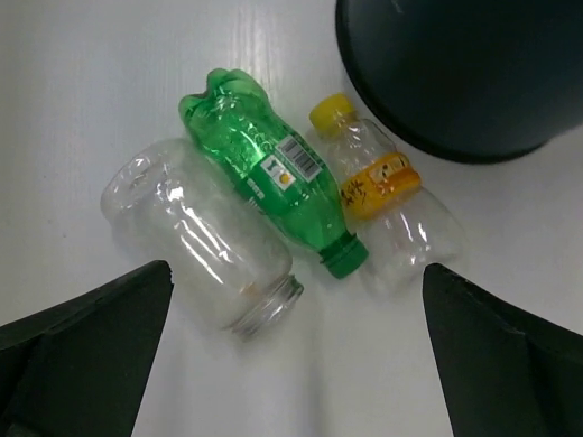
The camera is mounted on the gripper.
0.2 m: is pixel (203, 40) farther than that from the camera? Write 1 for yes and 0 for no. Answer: 1
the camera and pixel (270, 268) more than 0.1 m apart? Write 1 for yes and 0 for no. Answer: 1
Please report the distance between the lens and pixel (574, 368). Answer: 0.062 m
